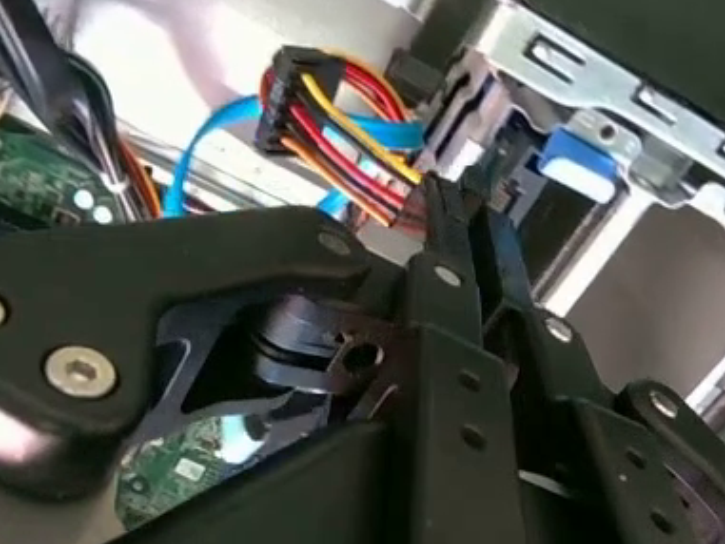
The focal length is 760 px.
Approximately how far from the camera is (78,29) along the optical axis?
0.311 metres

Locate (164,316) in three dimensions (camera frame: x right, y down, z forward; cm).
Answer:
(-2.2, 0.5, 8.6)

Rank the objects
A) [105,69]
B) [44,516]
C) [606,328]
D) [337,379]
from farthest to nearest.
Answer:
1. [105,69]
2. [606,328]
3. [337,379]
4. [44,516]

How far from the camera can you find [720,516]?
99mm

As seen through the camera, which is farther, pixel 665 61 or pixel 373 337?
pixel 665 61

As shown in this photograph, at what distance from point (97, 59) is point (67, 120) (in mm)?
84

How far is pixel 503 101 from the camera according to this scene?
18.0 centimetres

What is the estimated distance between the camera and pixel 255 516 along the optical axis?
0.070 m

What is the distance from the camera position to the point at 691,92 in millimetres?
142

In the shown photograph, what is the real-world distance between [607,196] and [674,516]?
0.094 metres

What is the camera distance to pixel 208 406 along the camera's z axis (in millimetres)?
105

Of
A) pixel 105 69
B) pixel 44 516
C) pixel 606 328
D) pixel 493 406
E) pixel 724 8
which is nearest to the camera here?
pixel 44 516

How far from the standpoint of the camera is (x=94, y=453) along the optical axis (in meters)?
0.069

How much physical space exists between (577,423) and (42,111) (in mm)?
177

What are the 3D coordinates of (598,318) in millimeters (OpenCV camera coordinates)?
(92, 18, 288)

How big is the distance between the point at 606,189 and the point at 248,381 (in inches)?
3.74

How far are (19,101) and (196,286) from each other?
10.48 inches

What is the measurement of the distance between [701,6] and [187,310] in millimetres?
108

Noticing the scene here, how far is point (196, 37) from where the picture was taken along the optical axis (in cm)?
31.1

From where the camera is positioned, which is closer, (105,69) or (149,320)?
(149,320)

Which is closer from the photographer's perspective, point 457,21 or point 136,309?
point 136,309

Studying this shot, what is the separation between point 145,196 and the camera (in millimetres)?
268

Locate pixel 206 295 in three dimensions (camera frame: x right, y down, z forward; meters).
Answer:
(-0.019, 0.003, 0.092)
